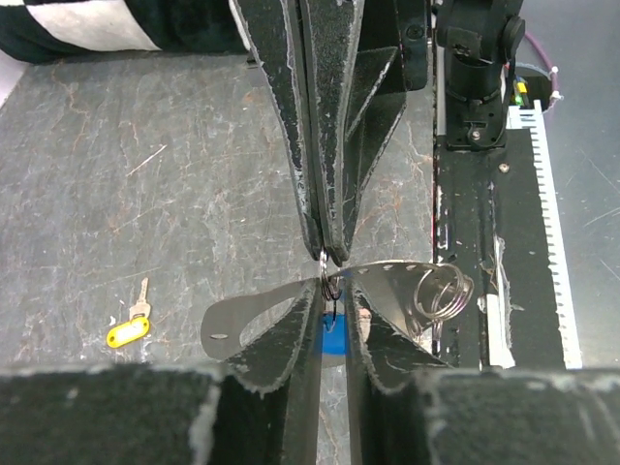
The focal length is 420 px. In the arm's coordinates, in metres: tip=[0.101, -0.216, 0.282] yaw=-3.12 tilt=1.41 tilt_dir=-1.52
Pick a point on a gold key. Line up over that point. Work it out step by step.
Gold key: at (141, 309)
Spot straight below the gripper: (332, 286)
Error right in the image ≈ -0.264 m
Error up in the image ≈ 0.104 m, after correcting for the viewing angle (in raw pixels, the point is below the landing spot)
Image right, in the arm's axes = (cos(yaw), sin(yaw)) = (cos(-3.12), sin(-3.12)) = (-1.000, -0.022)
Image up, in the arm's axes = (-sin(yaw), cos(yaw)) = (0.022, -1.000)
Move = error right × image right + error up × image up = -0.264 × (-1.000, -0.022) + 0.104 × (0.022, -1.000) = (0.266, -0.098) m
Target = tip + move = (0.101, -0.216) + (0.266, -0.098) = (0.367, -0.314) m
Distance to move = √(0.266² + (-0.098)²) = 0.283 m
Lined up to begin with (within 0.02 m)? 0.283 ≥ 0.02, so no
